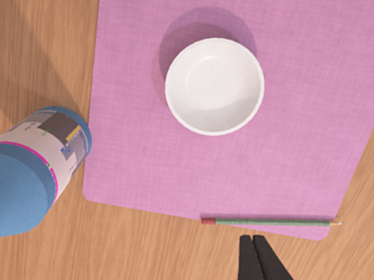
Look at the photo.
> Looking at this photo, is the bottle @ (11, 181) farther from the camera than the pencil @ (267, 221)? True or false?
false
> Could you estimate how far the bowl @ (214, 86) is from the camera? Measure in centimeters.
30.6 centimeters
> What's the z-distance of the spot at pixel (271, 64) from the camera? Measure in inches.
11.9 inches
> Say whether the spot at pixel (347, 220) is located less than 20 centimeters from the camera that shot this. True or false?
false
